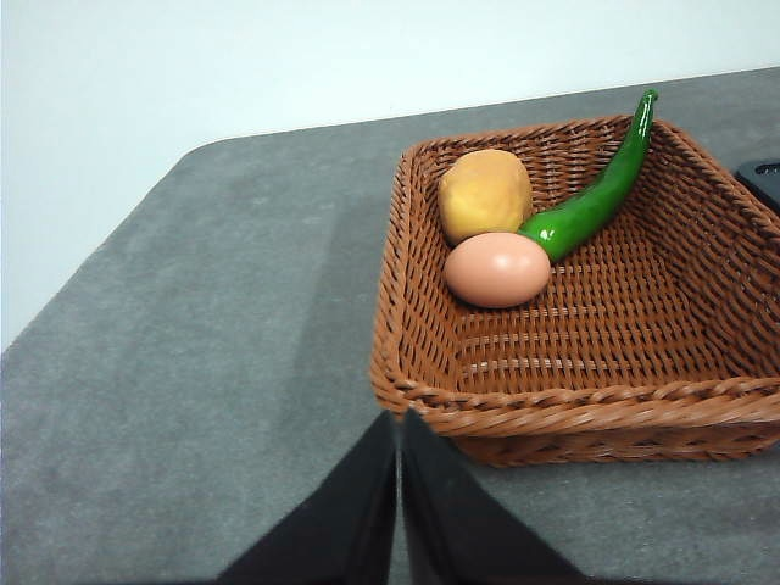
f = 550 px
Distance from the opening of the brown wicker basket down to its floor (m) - 0.053 meters
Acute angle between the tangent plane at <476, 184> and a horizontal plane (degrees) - 17°
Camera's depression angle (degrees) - 34°
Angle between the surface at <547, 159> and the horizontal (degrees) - 74°
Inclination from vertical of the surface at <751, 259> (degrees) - 23°
